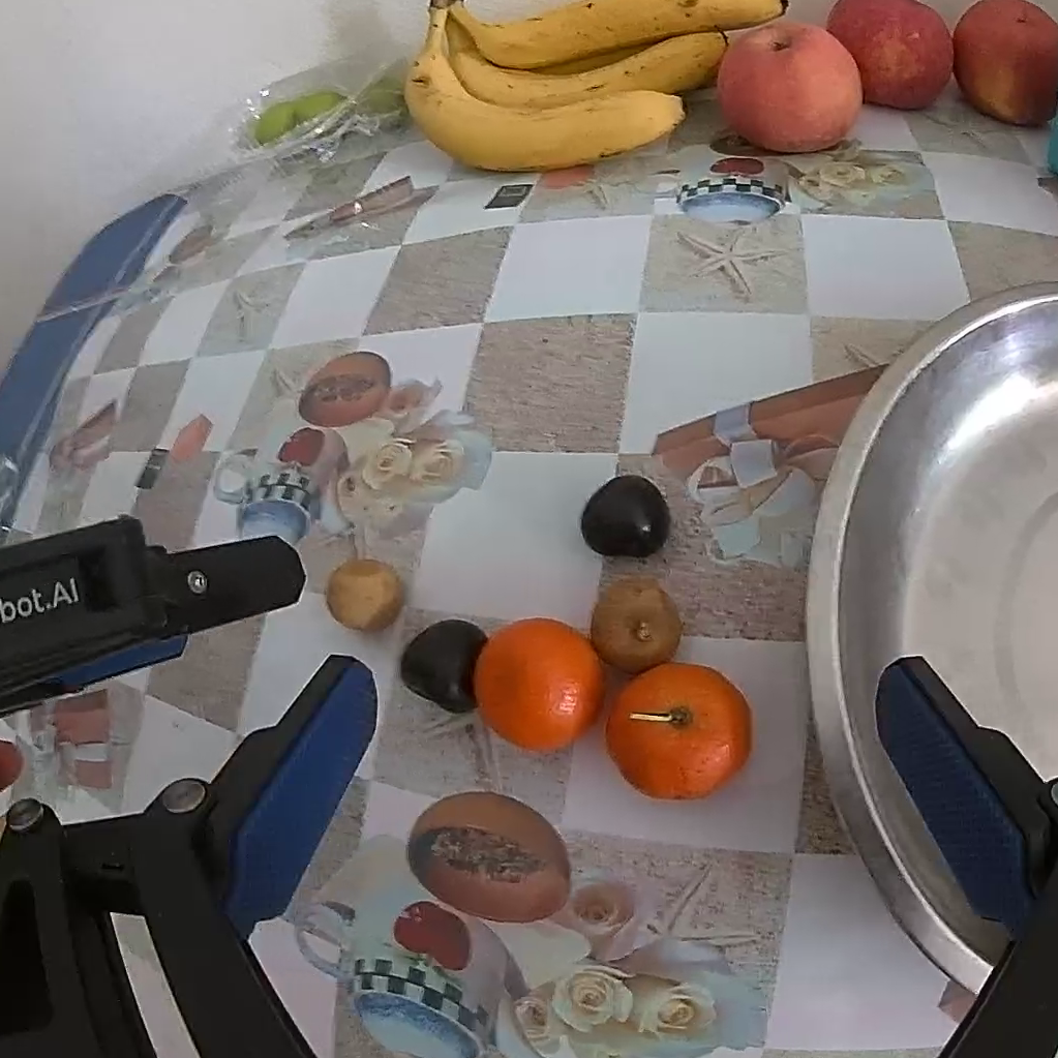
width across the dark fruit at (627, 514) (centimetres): 2.6
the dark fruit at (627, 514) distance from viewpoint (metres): 0.186
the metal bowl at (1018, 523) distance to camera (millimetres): 174
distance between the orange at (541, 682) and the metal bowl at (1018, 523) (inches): 6.0
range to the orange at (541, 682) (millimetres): 156
